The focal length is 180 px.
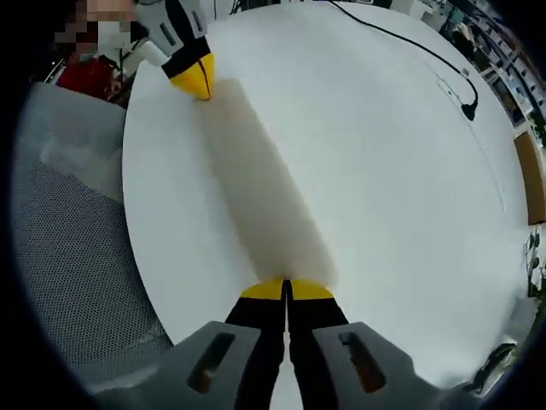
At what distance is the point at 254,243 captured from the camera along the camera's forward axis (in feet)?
0.514

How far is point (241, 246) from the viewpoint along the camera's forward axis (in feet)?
0.514

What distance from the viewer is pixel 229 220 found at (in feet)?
0.532

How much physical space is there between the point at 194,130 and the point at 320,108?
0.150 m

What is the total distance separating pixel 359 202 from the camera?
0.158m

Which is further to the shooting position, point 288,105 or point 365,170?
point 288,105

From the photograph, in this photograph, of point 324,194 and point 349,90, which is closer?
point 324,194

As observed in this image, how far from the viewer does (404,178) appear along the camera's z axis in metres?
0.160

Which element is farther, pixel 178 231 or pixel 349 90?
pixel 349 90

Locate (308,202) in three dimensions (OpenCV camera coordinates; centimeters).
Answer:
(2.5, 0.1, 16.1)

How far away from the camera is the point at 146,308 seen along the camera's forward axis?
0.503 feet

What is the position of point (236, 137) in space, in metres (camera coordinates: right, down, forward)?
(-0.047, -0.068, 0.180)

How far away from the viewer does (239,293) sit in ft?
0.484

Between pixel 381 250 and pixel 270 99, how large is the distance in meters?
0.203

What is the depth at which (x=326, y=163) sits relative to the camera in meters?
0.168

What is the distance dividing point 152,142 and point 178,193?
0.101 metres

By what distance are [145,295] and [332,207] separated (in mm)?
248

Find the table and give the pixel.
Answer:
(401, 171)

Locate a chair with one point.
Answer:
[77, 282]

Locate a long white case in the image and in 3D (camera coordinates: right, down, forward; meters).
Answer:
(264,202), at (-0.015, 0.001, 0.163)
